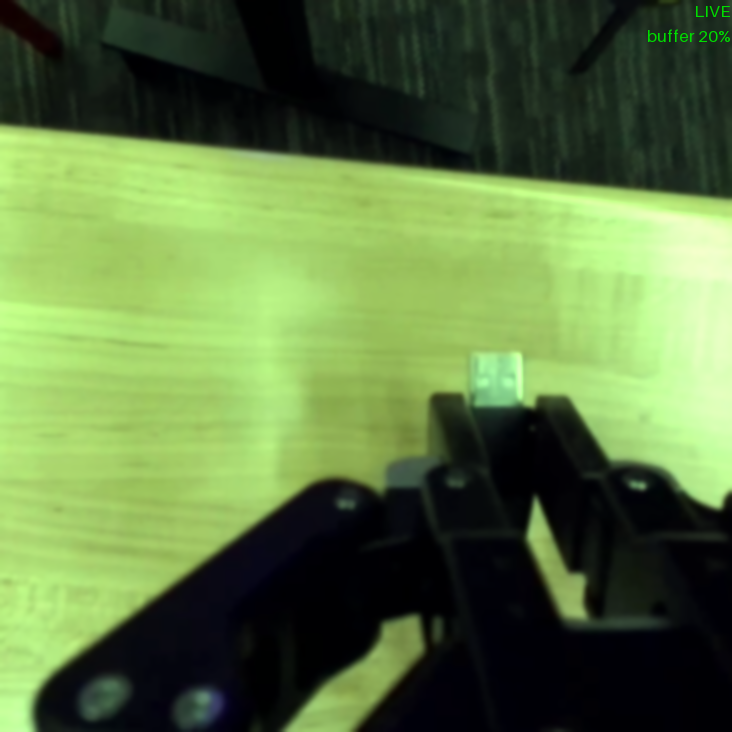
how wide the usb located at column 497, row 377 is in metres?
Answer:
around 0.012 m
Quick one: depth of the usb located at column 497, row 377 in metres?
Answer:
around 0.169 m
